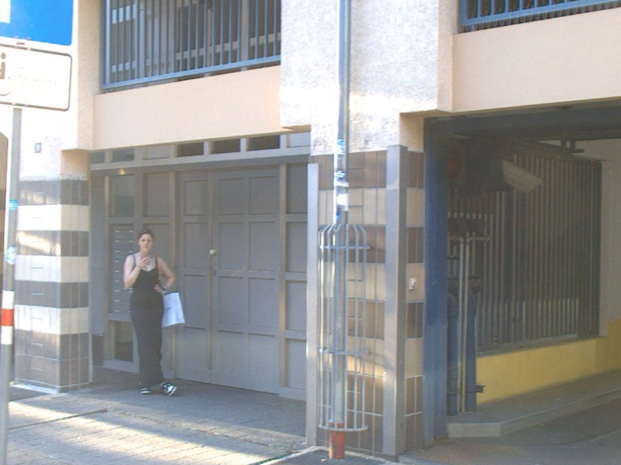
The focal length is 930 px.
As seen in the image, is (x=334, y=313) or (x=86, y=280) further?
(x=86, y=280)

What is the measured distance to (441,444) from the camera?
6739 millimetres

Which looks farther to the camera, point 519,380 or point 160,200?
point 160,200

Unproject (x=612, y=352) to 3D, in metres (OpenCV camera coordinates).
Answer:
(3.14, 1.20, 9.85)

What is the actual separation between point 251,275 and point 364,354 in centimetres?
301

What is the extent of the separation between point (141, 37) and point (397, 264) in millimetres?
5187

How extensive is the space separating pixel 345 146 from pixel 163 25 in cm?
280

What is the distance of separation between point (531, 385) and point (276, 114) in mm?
3359

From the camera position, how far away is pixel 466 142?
7.68 meters

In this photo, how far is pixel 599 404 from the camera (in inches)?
330

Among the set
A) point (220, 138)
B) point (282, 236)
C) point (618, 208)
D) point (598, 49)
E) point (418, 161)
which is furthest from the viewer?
point (618, 208)

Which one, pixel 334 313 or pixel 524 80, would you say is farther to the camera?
pixel 334 313

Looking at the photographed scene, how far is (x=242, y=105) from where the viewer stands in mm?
7643

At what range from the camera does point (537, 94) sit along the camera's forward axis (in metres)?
6.01

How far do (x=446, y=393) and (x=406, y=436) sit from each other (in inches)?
24.4

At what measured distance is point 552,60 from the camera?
591 centimetres

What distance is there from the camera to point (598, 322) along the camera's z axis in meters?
9.95

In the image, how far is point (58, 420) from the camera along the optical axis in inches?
308

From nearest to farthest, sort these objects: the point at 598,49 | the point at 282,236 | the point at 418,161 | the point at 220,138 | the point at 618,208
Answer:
the point at 598,49, the point at 418,161, the point at 220,138, the point at 282,236, the point at 618,208

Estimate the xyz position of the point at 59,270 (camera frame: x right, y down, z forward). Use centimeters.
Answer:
(-247, 36, 907)

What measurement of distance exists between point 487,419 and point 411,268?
1495 millimetres

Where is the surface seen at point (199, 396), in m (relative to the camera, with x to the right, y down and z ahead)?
(-1.07, 1.51, 8.88)

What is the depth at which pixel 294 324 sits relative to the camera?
8.99 meters
